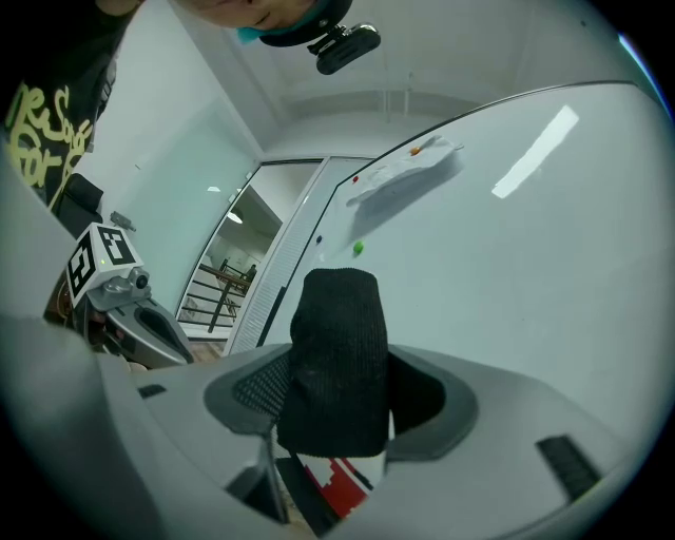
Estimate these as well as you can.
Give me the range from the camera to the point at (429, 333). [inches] approx. 6 inches
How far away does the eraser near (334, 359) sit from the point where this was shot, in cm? approx. 8 centimeters
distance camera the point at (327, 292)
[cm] approx. 11 centimeters
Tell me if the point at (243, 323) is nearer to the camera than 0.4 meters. no
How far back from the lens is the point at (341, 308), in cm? approx. 10 centimeters
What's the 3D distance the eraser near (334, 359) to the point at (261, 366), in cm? approx. 4 centimeters
